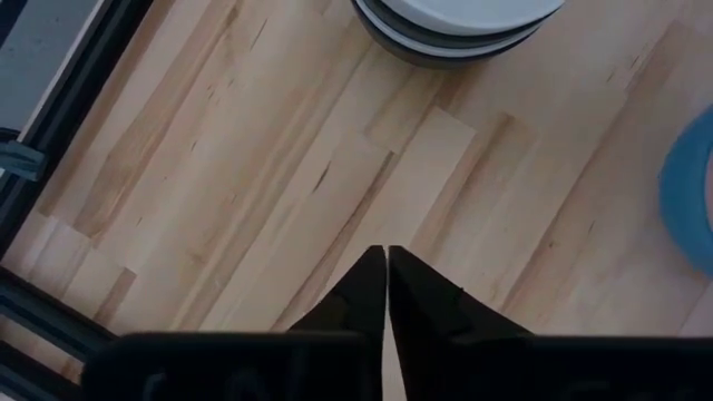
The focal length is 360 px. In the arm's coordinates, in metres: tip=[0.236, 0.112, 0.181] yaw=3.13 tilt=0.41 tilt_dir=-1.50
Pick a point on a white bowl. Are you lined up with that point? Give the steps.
White bowl: at (508, 17)
Going straight down, the gripper lands at: (381, 241)
Offset right in the picture ≈ 0.069 m
Offset up in the picture ≈ 0.126 m
Picture right, in the arm's axes = (cos(yaw), sin(yaw)) = (cos(3.13), sin(3.13)) = (-1.000, 0.012)
Picture up, in the arm's axes = (-sin(yaw), cos(yaw)) = (-0.012, -1.000)
Move = offset right × picture right + offset up × picture up = 0.069 × (-1.000, 0.012) + 0.126 × (-0.012, -1.000) = (-0.071, -0.125) m
Target = tip + move = (0.236, 0.112) + (-0.071, -0.125) = (0.165, -0.013) m
Distance to move = √((-0.071)² + (-0.125)²) = 0.144 m
Lined up (within 0.02 m)? 0.144 ≥ 0.02, so no
